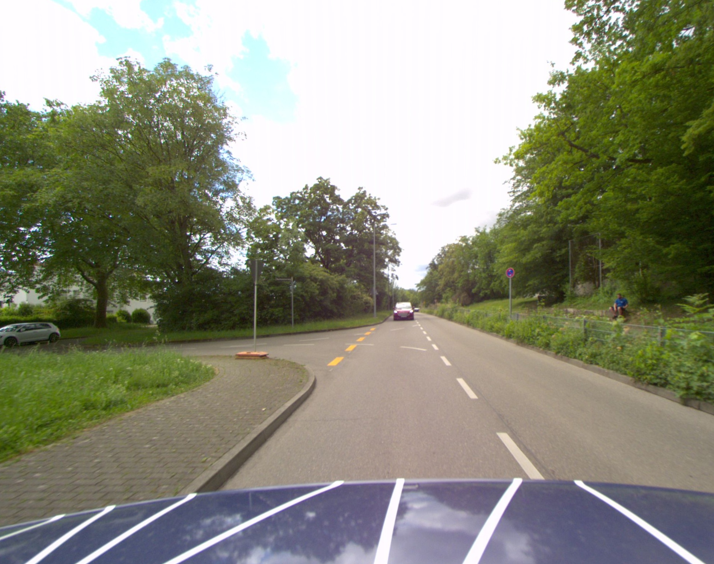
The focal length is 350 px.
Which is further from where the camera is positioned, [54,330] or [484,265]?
[484,265]

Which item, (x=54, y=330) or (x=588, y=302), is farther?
(x=54, y=330)

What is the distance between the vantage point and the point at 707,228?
11950mm

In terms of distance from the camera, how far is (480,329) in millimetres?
17015

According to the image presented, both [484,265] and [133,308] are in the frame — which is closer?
[133,308]

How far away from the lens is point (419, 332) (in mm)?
18569

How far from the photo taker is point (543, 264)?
28.6m

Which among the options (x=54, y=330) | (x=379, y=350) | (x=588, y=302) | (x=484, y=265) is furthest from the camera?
(x=484, y=265)

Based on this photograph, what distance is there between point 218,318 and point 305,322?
5430 mm

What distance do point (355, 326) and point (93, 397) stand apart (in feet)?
59.8

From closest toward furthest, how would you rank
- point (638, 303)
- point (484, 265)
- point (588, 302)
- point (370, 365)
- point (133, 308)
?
point (370, 365) < point (638, 303) < point (588, 302) < point (133, 308) < point (484, 265)

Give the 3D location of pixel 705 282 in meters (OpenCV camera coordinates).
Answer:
(13.40, -0.02, 11.76)

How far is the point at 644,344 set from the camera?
563 centimetres

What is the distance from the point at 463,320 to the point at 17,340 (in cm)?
2862

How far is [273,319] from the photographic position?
78.0ft

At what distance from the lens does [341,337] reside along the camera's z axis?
60.8 feet

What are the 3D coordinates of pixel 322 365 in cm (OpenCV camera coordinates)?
(-98, 250, 1037)

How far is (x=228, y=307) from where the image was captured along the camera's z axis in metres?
22.4

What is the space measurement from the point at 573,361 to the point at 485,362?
2.20 metres

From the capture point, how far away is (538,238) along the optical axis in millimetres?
27238

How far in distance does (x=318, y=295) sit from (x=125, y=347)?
10.8 m

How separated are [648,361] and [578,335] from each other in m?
3.97

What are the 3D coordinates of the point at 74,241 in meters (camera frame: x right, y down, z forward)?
(-18.15, -2.52, 25.49)
